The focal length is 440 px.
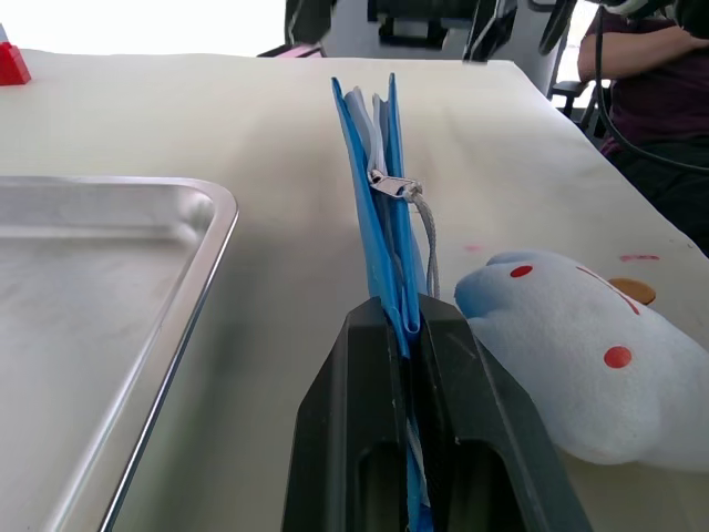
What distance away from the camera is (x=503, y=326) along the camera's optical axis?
0.14 meters

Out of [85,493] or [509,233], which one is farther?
[509,233]

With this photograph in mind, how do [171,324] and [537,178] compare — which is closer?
[171,324]

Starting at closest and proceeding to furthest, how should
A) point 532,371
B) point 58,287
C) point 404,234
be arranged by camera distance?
point 404,234 → point 532,371 → point 58,287

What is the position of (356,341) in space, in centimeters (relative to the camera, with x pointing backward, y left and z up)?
(-7.1, 0.0, -1.2)

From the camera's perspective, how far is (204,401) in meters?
0.16

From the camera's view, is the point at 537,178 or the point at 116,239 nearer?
the point at 116,239

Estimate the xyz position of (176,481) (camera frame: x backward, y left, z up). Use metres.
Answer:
(-0.138, 0.057, -0.069)

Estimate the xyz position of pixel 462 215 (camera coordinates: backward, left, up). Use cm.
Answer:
(-27.2, -6.7, 3.1)

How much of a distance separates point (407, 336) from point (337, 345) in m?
0.01

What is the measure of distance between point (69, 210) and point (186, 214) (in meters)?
0.07

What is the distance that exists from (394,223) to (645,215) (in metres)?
0.24

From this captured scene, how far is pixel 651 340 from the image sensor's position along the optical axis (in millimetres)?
120

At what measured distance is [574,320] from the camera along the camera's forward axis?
0.415 ft

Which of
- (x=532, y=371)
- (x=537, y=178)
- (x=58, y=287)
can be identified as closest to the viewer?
(x=532, y=371)

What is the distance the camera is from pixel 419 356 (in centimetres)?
7.3

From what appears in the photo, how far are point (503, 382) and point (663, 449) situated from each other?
0.09 metres

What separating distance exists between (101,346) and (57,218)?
0.11 metres

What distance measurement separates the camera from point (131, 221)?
0.25 metres

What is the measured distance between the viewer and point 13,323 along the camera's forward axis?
193 mm

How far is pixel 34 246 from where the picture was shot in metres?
0.24

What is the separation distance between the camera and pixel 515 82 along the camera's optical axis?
52.1 centimetres

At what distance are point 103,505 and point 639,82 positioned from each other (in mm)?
1090
